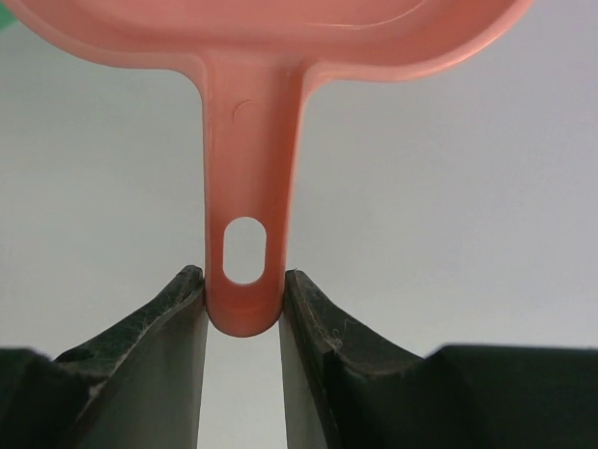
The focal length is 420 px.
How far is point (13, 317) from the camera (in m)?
0.33
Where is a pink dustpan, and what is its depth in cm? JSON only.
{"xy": [104, 25], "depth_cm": 11.1}
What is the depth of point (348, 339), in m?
0.08
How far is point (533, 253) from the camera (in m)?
0.23
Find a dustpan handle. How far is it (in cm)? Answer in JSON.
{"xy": [252, 93], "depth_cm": 10.6}
